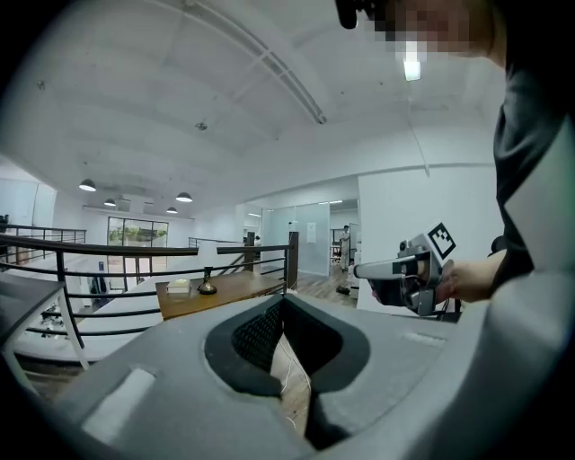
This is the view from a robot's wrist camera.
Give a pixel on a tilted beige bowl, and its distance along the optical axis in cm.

I can't see the tilted beige bowl here.

